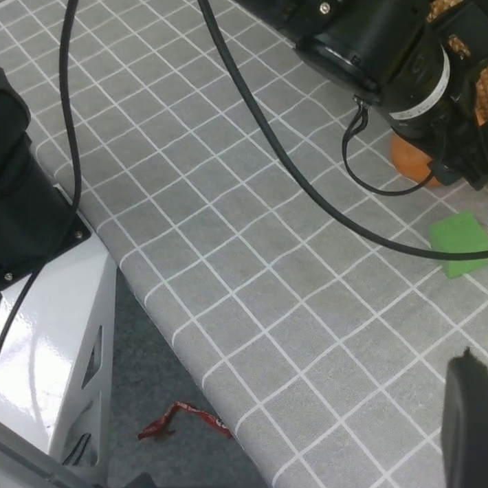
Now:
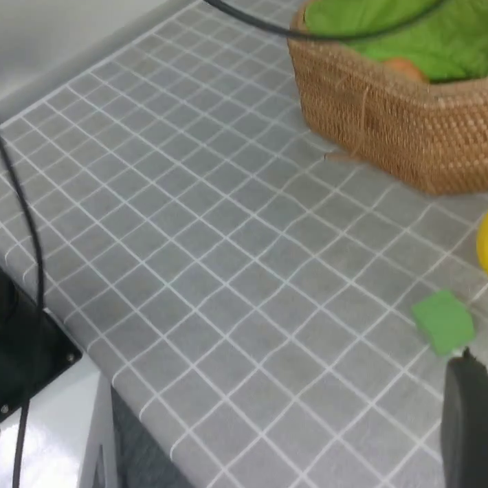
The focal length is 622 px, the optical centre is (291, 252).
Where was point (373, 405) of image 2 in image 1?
[378, 317]
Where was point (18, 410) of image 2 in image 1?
[23, 279]
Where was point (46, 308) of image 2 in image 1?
[57, 184]
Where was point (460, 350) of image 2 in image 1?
[472, 274]
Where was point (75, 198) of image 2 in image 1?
[94, 77]
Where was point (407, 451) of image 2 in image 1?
[406, 364]
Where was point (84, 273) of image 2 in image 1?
[99, 154]
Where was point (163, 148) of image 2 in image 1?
[190, 37]
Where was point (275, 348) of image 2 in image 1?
[287, 251]
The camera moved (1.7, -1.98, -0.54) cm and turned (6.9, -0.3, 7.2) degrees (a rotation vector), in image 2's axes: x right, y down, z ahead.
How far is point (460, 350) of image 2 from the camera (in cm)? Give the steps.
In image 1: (472, 274)
Lens distortion: small
With the camera's turn undone = (472, 274) rotated by (-6.9, 0.3, -7.2) degrees = (483, 326)
Disparity in y = 326 - 350 = -24 px
Pixels from centre = 326 - 252 = 74 px
Depth = (focal length * move down - pixels from centre * move ahead) / disparity = (622 * (-1.98) - 74 * (-0.54)) / (-24) = (-1231.56 - (-39.96)) / (-24) = -1191.6 / (-24) = 49.6 cm
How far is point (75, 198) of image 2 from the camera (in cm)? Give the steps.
In image 1: (94, 77)
Lens distortion: small
With the camera's turn undone = (94, 77) rotated by (-6.9, 0.3, -7.2) degrees = (87, 181)
Disparity in y = 181 - 198 = -17 px
Pixels from centre = 181 - 252 = -71 px
Depth = (focal length * move down - pixels from centre * move ahead) / disparity = (622 * (-1.98) - (-71) * (-0.54)) / (-17) = (-1231.56 - 38.34) / (-17) = -1269.9 / (-17) = 74.7 cm
